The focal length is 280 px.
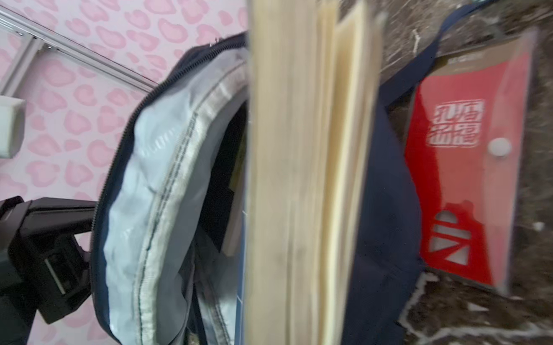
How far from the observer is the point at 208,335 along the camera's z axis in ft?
0.480

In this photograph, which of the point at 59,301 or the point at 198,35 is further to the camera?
the point at 198,35

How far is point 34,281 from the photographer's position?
0.178 meters

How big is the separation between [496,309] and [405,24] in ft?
0.830

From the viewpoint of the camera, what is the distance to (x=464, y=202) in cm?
19.9

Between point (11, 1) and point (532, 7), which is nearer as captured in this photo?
point (532, 7)

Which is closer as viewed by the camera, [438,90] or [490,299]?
[490,299]

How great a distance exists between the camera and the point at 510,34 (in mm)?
208

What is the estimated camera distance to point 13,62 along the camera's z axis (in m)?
0.662

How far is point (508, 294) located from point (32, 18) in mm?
1000

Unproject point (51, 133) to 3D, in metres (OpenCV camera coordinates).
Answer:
(-0.567, -0.094, 0.707)

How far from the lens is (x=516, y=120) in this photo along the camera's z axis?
186 mm

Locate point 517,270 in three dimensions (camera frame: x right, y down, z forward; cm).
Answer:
(14.9, 5.6, 17.5)

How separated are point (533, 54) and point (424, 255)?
6.03 inches

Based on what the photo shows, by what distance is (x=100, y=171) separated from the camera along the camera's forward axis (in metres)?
0.761

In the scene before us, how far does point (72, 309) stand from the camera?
0.193m

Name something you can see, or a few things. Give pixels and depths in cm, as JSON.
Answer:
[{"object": "red pack", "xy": [462, 183], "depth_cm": 20.3}]

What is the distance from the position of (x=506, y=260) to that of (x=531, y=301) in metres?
0.023
